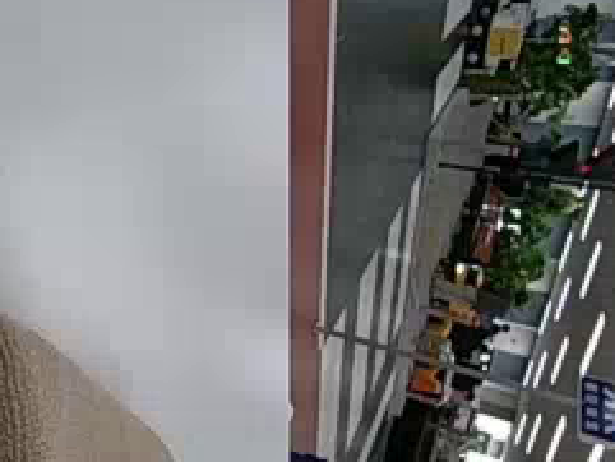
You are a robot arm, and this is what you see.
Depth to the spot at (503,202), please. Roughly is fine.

~10.60 m

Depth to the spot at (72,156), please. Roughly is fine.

~0.22 m

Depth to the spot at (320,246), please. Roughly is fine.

~3.55 m

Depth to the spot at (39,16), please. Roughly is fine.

~0.19 m

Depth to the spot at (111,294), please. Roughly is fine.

~0.27 m

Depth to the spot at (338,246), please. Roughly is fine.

~3.88 m

